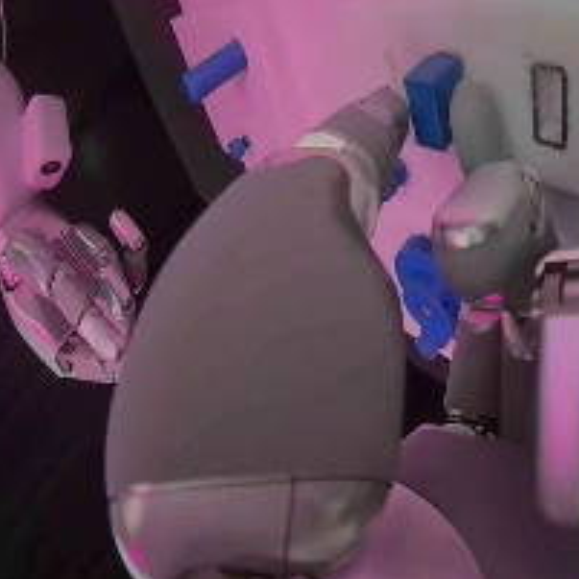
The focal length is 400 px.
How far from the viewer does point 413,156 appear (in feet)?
0.567

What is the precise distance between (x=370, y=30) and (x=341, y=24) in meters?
0.018

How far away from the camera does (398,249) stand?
0.239 metres

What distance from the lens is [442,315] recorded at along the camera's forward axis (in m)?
0.206

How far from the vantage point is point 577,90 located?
0.269ft

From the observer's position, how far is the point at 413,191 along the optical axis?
190 mm

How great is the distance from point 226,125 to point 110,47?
20.68 inches

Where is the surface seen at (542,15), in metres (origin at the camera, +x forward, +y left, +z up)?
(0.078, -0.064, 0.059)

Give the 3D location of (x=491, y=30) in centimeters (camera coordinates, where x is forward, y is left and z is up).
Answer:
(9.4, -5.6, 6.2)

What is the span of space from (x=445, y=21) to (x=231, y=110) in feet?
0.702

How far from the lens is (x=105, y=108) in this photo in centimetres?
74.0

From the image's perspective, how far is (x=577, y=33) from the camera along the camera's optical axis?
0.073m

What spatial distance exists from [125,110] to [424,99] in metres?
0.793

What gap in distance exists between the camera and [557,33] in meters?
0.078

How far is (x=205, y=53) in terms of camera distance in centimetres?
27.6

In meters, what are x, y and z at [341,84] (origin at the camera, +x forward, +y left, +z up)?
(0.184, -0.023, 0.080)
